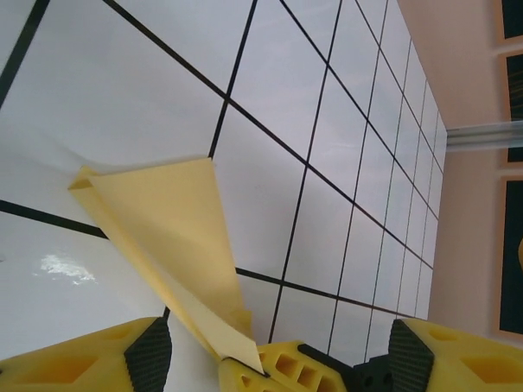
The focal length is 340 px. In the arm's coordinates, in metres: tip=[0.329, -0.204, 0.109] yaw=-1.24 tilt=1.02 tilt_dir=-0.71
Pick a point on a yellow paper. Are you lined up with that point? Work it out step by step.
Yellow paper: pixel (160, 213)
Going straight down, the gripper lands at: (97, 283)
Gap right in the picture ~ 0.032 m
Gap up in the picture ~ 0.030 m
Picture right, in the arm's axes = (cos(yaw), sin(yaw)) = (cos(-1.24), sin(-1.24)) = (0.325, -0.946)
Picture up, in the arm's axes = (-sin(yaw), cos(yaw)) = (0.946, 0.325)
Move = gap right * picture right + gap up * picture up = 0.032 * (0.325, -0.946) + 0.030 * (0.946, 0.325) = (0.039, -0.021) m
Target = tip + move = (0.329, -0.204) + (0.039, -0.021) = (0.368, -0.225) m
Length of the move = sqrt(0.039**2 + (-0.021)**2) = 0.044 m
Lined up (within 0.02 m)? 0.044 >= 0.02, so no
